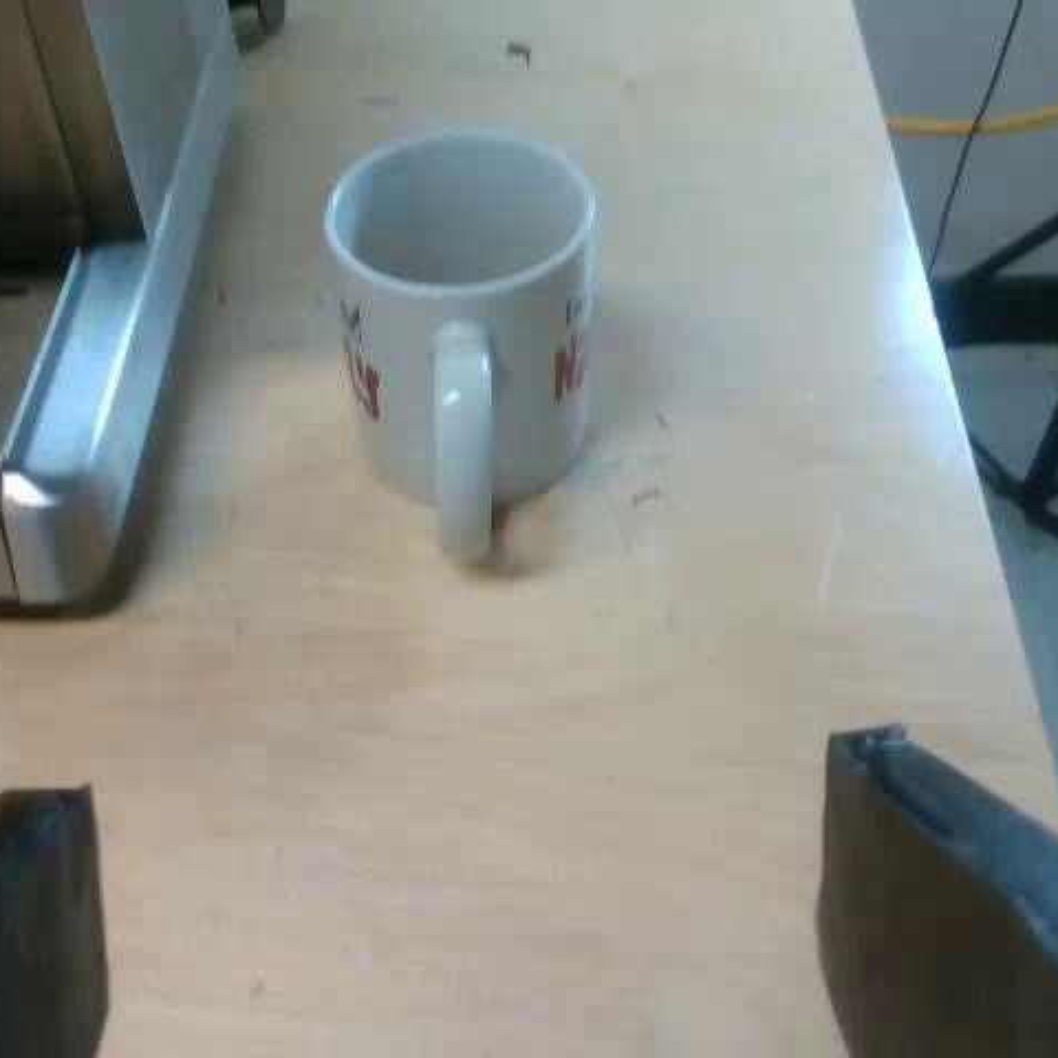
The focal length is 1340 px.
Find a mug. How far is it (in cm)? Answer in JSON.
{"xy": [463, 331], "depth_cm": 38.2}
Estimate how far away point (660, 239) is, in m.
0.537
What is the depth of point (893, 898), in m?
0.098
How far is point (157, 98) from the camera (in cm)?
49.1
